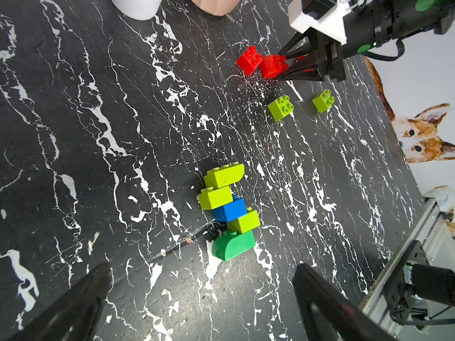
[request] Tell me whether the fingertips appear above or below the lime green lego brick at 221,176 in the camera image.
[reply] below
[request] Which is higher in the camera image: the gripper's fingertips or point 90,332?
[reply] the gripper's fingertips
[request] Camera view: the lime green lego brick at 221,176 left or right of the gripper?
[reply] right
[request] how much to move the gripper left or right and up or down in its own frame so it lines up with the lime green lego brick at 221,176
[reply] right 23 mm / down 27 mm
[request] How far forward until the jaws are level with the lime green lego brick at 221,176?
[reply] 141 mm
